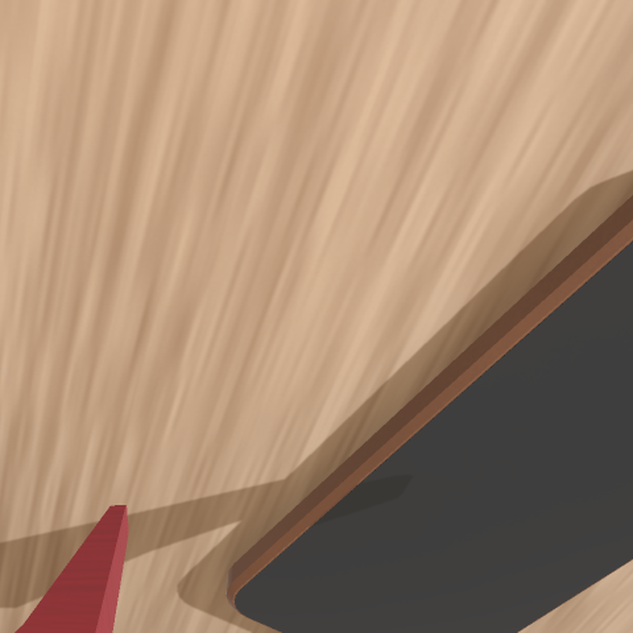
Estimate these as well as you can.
With respect to the fingers, the phone seen at x=493, y=466 is located on the right.
Pointing the TCP at pixel x=21, y=60 means moving it in the image up.
To line up with pixel x=21, y=60, the gripper must shift left.
The phone seen at x=493, y=466 is at a depth of 0.145 m.
Along where the gripper points, the separation between its tips and pixel x=314, y=143 is 0.024 m.
The gap from the gripper tips to pixel x=273, y=112 is around 0.069 m.
In the end effector frame, the vertical misalignment between the approach axis and pixel x=314, y=143 is 0.056 m up.
